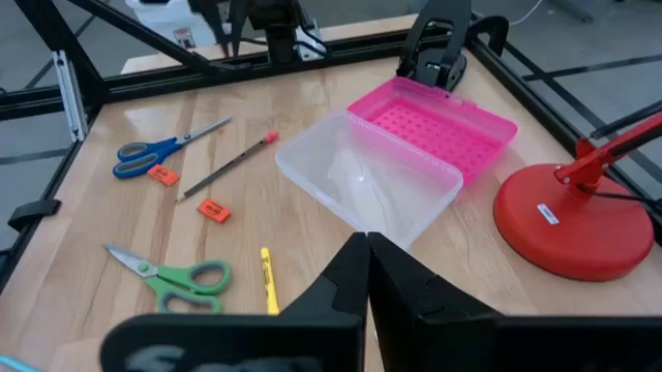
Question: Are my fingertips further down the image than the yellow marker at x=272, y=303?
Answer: No

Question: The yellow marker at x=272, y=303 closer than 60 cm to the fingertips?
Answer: Yes

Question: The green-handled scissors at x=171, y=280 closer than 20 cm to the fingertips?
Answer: No

